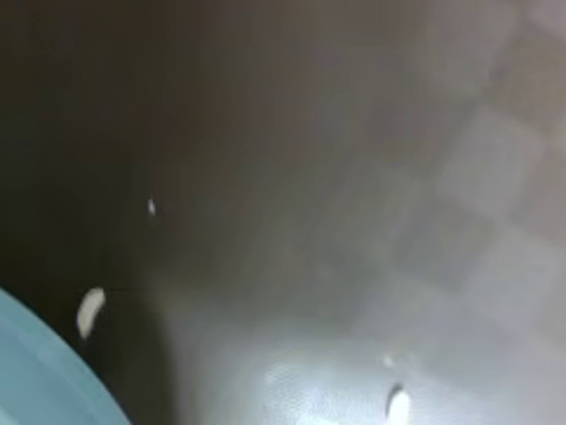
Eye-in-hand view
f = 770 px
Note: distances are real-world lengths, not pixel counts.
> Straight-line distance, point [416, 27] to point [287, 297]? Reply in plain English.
I'd say 3.9 cm.
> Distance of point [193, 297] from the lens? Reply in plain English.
Approximately 10.2 cm.
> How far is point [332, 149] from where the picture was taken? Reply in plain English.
Close to 10.3 cm.
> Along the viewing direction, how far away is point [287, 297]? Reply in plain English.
The depth is 10.5 cm.
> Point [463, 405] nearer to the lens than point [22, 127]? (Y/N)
N.
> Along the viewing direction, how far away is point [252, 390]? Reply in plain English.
It's about 10.6 cm away.
